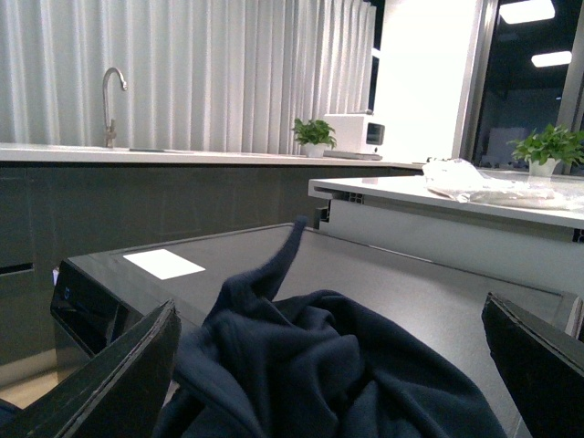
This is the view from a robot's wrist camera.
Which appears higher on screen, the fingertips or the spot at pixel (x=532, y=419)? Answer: In the image, the fingertips appear higher than the spot at pixel (x=532, y=419).
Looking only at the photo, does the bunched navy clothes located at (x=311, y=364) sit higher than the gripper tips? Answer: No.
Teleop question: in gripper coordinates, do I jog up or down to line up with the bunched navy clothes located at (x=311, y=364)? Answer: For pointing at the bunched navy clothes located at (x=311, y=364), the required vertical shift in the gripper's frame is down.
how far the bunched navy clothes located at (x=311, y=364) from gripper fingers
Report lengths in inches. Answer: The gap between the jaw tips and the bunched navy clothes located at (x=311, y=364) is about 4.9 inches.
